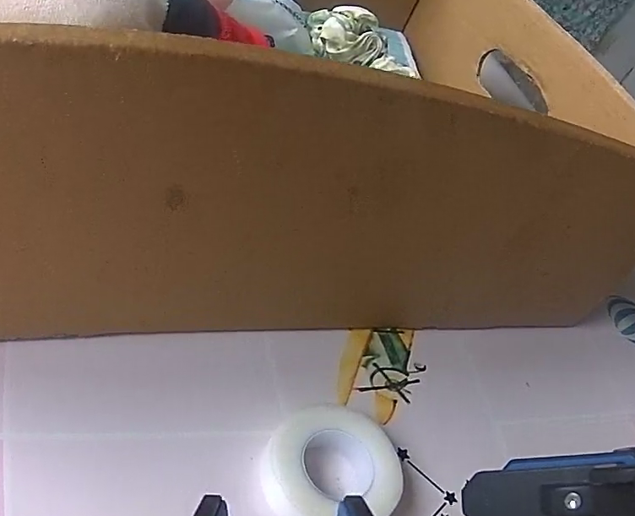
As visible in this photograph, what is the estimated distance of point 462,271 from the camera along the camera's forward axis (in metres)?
0.24

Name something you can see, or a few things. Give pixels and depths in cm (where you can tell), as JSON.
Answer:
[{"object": "pink patterned bench", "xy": [109, 428], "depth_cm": 18.6}, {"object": "pale green scrunchie", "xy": [344, 28], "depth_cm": 33.3}, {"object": "brown cardboard box", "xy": [195, 209], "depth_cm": 17.6}, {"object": "soft white ring", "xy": [332, 479]}]

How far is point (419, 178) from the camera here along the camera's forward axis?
0.20 m

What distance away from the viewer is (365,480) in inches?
7.77

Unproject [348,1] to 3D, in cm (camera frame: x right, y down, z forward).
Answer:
(2.4, -19.2, 44.3)

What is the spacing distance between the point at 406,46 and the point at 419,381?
0.29m

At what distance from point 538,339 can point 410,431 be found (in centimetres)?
10.5

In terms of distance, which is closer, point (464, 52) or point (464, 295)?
point (464, 295)

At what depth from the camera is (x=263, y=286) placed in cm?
21.4

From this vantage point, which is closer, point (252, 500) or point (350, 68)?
point (350, 68)

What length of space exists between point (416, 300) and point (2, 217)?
158 millimetres

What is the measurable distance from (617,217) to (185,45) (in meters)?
0.19

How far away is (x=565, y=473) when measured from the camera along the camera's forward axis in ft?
0.51

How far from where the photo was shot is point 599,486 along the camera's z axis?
0.14m

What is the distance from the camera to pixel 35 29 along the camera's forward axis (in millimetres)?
125

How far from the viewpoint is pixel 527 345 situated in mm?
292

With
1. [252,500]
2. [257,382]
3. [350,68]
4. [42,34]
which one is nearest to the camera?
[42,34]

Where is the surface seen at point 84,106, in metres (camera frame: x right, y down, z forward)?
(-0.054, -0.037, 0.139)
